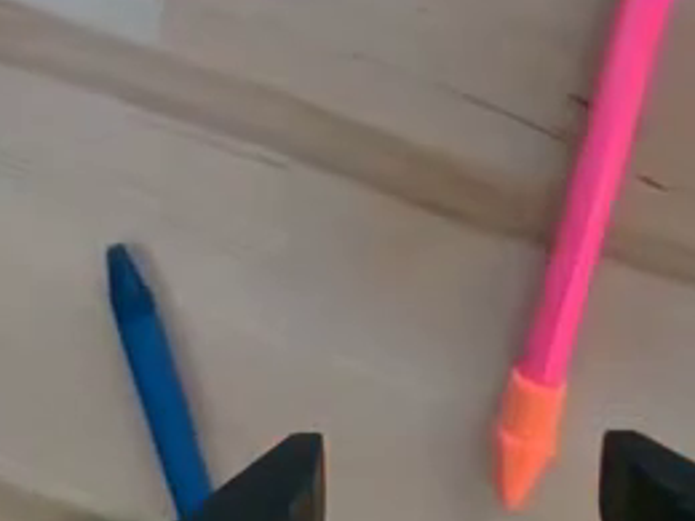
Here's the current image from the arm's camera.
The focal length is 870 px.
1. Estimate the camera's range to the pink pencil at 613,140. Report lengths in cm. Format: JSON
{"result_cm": 13.7}
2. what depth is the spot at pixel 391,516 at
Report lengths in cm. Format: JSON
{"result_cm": 16.3}
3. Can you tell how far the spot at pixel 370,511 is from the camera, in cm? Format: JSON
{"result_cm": 16.4}
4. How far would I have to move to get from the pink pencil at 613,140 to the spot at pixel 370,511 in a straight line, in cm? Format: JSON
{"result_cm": 8.2}
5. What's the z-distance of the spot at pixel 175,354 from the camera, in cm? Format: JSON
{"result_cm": 16.5}
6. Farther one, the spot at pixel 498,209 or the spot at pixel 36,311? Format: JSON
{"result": "spot at pixel 36,311"}
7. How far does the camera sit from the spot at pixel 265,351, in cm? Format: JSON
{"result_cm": 16.1}
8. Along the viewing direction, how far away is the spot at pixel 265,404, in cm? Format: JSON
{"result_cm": 16.4}
